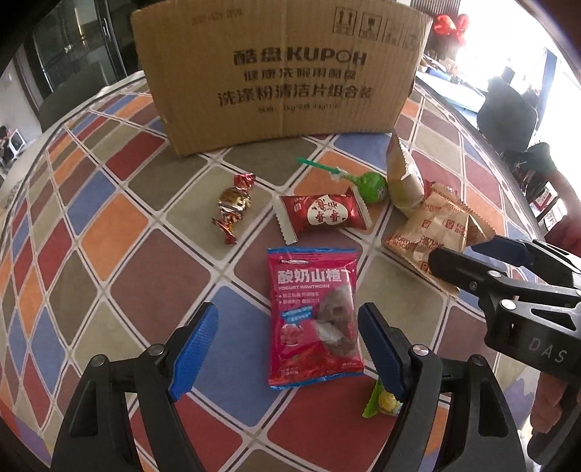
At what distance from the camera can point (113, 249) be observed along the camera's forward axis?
0.146 m

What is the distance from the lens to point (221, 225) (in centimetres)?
13.9

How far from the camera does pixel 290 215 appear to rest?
148 mm

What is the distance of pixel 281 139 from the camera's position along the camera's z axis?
199 mm

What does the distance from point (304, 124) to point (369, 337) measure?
7.13 inches

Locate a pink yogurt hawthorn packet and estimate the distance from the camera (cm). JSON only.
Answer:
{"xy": [312, 316], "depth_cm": 11.6}

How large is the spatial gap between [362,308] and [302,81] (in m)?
0.168

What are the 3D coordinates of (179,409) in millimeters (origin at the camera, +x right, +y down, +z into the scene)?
(-68, 102, 100)

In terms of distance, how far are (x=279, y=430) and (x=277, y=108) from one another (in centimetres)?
23.4

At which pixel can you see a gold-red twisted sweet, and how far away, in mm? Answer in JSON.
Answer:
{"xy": [232, 207], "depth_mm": 143}

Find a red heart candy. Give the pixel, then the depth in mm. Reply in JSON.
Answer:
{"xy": [323, 214], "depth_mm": 139}

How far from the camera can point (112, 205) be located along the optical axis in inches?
6.51

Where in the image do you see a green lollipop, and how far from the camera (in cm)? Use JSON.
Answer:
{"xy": [374, 185], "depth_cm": 14.8}

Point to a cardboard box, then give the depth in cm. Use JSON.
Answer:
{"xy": [283, 73], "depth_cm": 13.2}

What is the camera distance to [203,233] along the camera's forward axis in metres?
0.153

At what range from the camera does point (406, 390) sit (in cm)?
5.5

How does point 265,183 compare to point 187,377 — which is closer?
point 187,377

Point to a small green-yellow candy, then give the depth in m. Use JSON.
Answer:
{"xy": [381, 399], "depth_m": 0.095}

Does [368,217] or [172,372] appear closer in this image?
[172,372]

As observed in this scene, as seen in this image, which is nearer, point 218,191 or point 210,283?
point 210,283

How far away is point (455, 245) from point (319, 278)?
93 mm

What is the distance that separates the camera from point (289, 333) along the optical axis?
0.367 ft

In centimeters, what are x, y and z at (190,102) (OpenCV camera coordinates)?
(-7.6, -11.2, 13.6)
